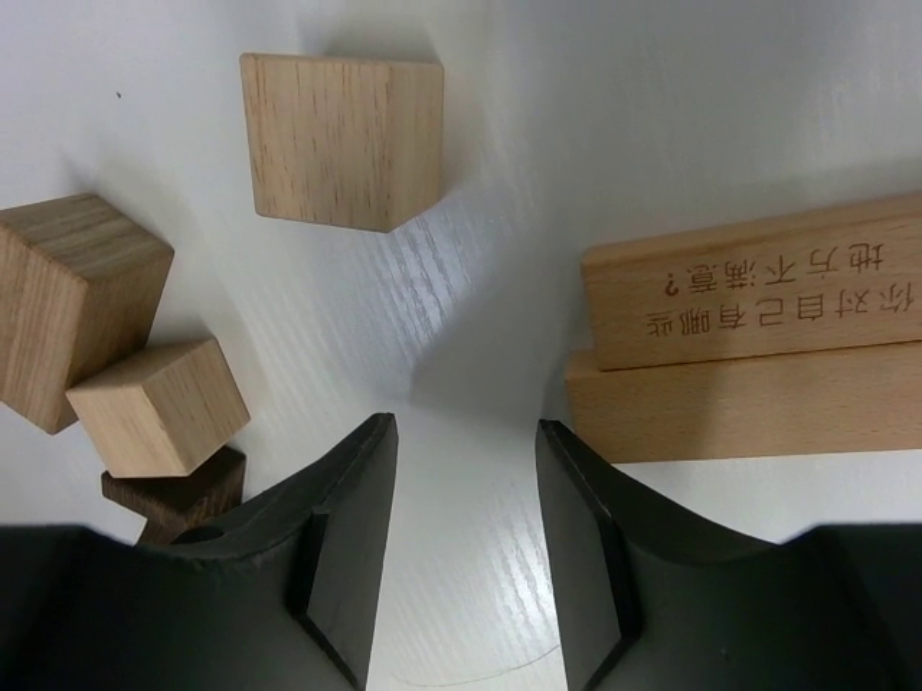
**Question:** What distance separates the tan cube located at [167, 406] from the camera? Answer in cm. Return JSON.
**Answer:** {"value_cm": 15}

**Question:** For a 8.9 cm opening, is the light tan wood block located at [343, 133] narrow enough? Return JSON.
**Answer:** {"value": true}

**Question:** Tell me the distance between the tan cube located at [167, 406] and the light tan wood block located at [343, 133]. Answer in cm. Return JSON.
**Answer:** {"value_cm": 9}

